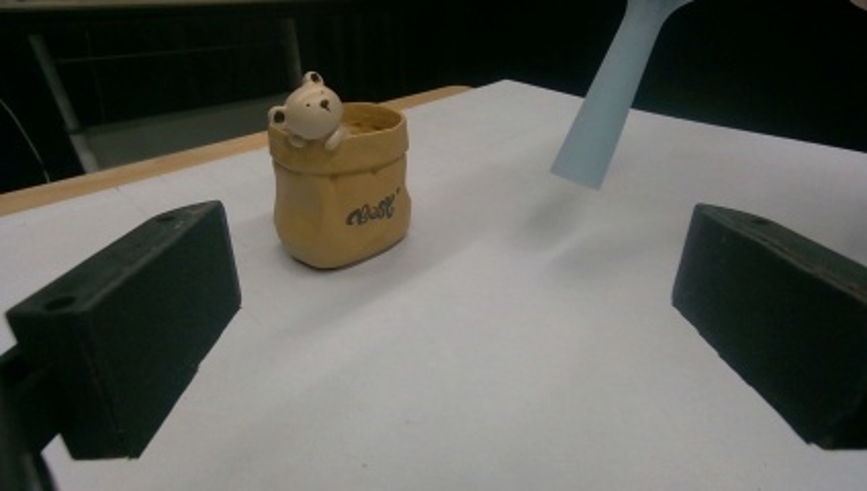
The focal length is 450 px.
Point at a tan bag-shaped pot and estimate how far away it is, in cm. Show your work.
Position in the image: (340, 193)
Opposite edges: (336, 92), (342, 265)
Apparent size = sqrt((342 - 336)^2 + (265 - 92)^2) = 173 px
Real size ≈ 9.4 cm
Distance = focal length * real size / apparent size = 450 * 9.4 / 173 = 24.5 cm
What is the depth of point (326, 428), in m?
0.173
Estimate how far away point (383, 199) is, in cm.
25.4
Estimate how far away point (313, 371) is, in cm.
19.7
